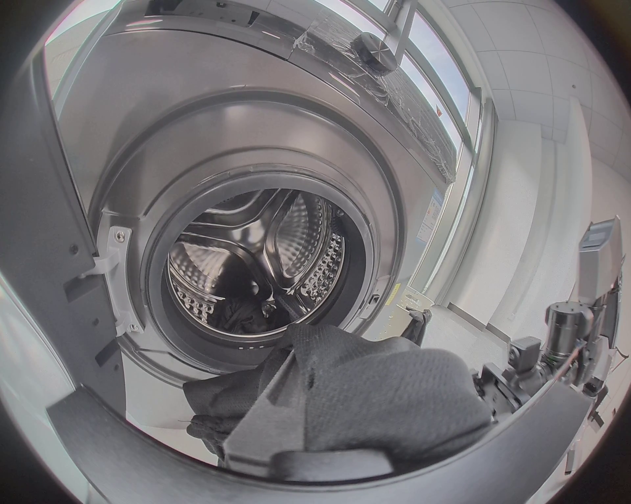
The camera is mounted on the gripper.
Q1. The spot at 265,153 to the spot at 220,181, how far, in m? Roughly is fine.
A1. 0.05 m

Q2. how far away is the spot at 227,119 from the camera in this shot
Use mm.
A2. 111 mm

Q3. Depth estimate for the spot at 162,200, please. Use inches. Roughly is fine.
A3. 4 in

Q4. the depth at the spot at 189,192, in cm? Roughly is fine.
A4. 12 cm

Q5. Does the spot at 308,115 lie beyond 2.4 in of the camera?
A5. yes

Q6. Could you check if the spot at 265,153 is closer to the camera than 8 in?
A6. yes

